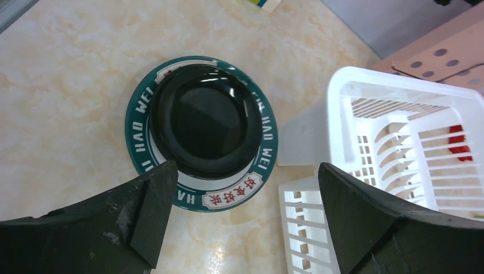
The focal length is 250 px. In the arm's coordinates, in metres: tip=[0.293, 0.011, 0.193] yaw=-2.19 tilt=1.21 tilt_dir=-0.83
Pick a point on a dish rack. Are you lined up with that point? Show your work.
Dish rack: at (394, 127)
Spot straight below the gripper: (176, 188)
Error right in the picture ~ 0.370 m
Error up in the picture ~ 0.121 m
Picture right, in the arm's axes = (cos(yaw), sin(yaw)) = (cos(-2.19), sin(-2.19)) = (-0.580, -0.814)
Picture up, in the arm's axes = (-sin(yaw), cos(yaw)) = (0.814, -0.580)
Move = error right * picture right + error up * picture up = 0.370 * (-0.580, -0.814) + 0.121 * (0.814, -0.580) = (-0.116, -0.371) m
New position = tip + move = (0.293, 0.011) + (-0.116, -0.371) = (0.177, -0.360) m
Distance to move = sqrt((-0.116)**2 + (-0.371)**2) = 0.389 m
Lined up (within 0.02 m)? 0.389 >= 0.02, so no
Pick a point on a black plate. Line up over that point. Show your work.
Black plate: at (205, 124)
Spot straight below the gripper: (176, 188)
Error right in the picture ~ 0.027 m
Error up in the picture ~ 0.082 m
Picture right, in the arm's axes = (cos(yaw), sin(yaw)) = (cos(-2.19), sin(-2.19)) = (-0.580, -0.814)
Picture up, in the arm's axes = (-sin(yaw), cos(yaw)) = (0.814, -0.580)
Move = error right * picture right + error up * picture up = 0.027 * (-0.580, -0.814) + 0.082 * (0.814, -0.580) = (0.051, -0.070) m
New position = tip + move = (0.293, 0.011) + (0.051, -0.070) = (0.344, -0.059) m
Distance to move = sqrt(0.051**2 + (-0.070)**2) = 0.087 m
Lined up before moving (within 0.02 m)? 0.087 >= 0.02, so no
